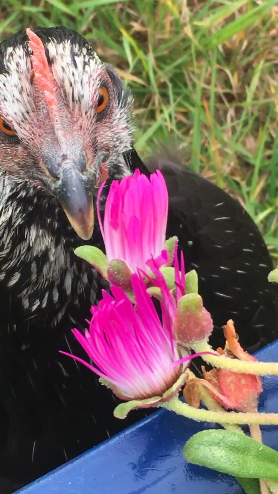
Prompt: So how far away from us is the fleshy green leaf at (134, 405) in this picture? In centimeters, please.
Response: 16.1 cm from the camera.

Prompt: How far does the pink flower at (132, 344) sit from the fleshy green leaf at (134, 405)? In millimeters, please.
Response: My estimate is 12 mm.

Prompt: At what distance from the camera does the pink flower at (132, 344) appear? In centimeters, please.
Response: It's about 16.4 cm away.

